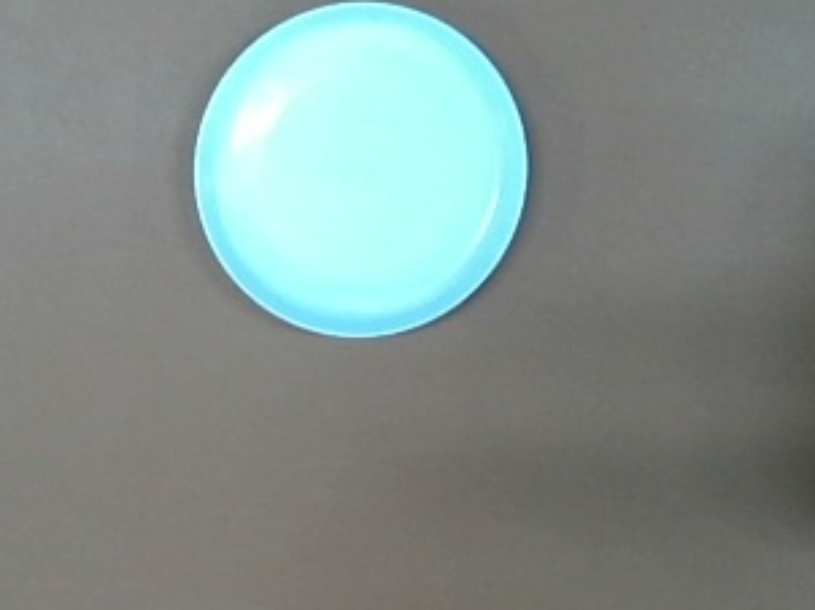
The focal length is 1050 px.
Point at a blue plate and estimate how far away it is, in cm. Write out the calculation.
Location: (357, 160)
Opposite edges: (195, 170), (527, 170)
Apparent span = 527 - 195 = 332 px
Physical span ≈ 18.5 cm
Depth = focal length · physical span / apparent span = 1050 · 18.5 / 332 = 58.5 cm
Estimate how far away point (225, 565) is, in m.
0.646
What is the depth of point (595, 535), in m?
0.621
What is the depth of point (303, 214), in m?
0.604
